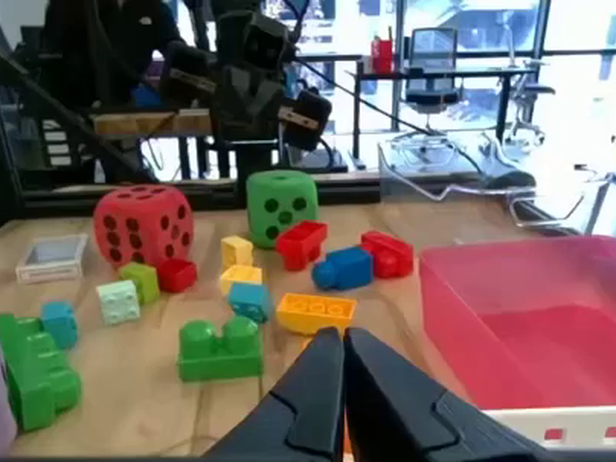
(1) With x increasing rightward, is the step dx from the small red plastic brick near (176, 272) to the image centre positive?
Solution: yes
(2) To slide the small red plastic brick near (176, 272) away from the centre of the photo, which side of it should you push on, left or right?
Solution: right
